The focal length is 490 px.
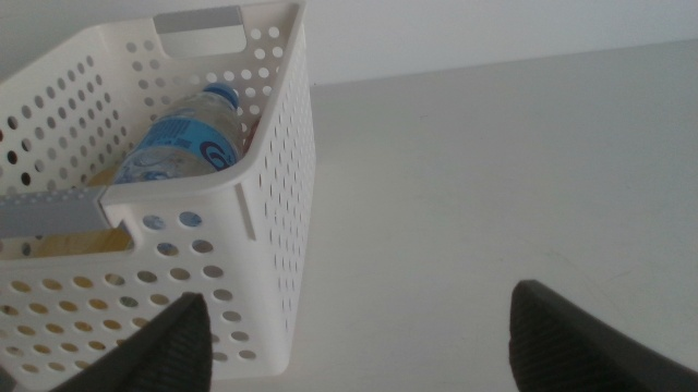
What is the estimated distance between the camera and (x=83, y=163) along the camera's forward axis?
374 millimetres

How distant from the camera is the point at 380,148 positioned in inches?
19.69

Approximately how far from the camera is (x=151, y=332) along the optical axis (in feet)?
0.312

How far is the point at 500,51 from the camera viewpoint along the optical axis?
62.4cm

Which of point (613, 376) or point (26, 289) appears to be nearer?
point (613, 376)

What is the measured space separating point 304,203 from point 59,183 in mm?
171

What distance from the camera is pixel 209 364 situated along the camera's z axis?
11.7cm

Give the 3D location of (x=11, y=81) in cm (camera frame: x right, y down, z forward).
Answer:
(-20.8, -7.1, 30.5)

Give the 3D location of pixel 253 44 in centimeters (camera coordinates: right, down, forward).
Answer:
(-7.9, -12.5, 40.7)

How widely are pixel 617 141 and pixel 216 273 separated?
0.386 meters

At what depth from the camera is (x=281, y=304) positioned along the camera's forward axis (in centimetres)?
26.6

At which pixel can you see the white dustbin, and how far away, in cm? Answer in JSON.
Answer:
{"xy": [267, 218], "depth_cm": 23.2}

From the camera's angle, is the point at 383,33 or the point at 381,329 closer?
the point at 381,329

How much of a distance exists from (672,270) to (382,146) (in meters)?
0.274

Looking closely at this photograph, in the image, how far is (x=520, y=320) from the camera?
0.369 feet

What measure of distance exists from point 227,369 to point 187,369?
0.626 ft

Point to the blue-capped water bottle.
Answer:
(180, 136)

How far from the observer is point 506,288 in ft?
1.044

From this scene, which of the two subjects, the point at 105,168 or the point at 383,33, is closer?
the point at 105,168
